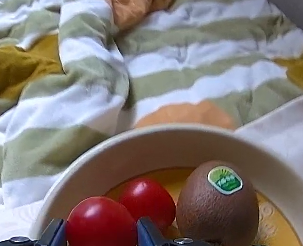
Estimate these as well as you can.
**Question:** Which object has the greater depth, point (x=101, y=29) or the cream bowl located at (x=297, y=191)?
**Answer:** point (x=101, y=29)

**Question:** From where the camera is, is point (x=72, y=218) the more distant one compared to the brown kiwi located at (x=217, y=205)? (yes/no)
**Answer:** no

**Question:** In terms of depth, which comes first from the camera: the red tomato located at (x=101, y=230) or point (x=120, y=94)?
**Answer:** the red tomato located at (x=101, y=230)

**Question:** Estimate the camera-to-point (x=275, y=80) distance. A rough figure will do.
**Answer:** about 0.54m

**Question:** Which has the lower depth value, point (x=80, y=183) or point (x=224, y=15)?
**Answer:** point (x=80, y=183)

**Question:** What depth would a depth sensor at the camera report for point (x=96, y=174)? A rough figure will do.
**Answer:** about 0.21m

